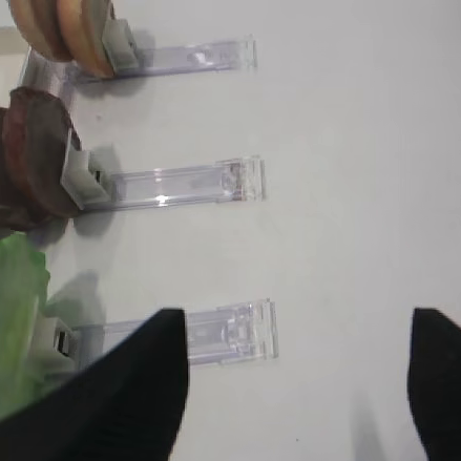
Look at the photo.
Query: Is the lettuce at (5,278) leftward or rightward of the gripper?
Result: Left.
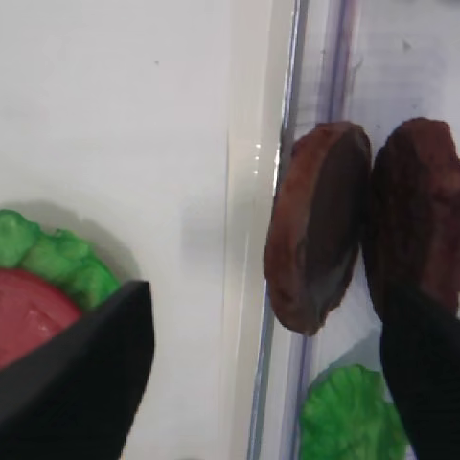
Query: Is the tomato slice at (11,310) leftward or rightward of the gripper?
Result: Left.
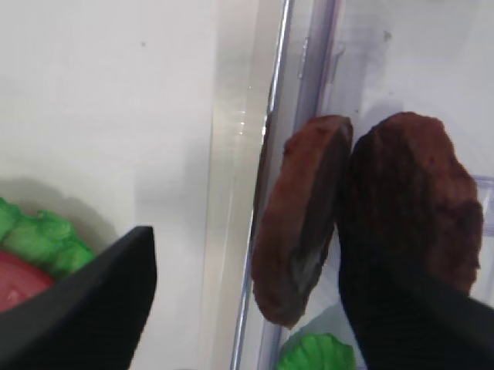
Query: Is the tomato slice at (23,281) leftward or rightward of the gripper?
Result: Left.
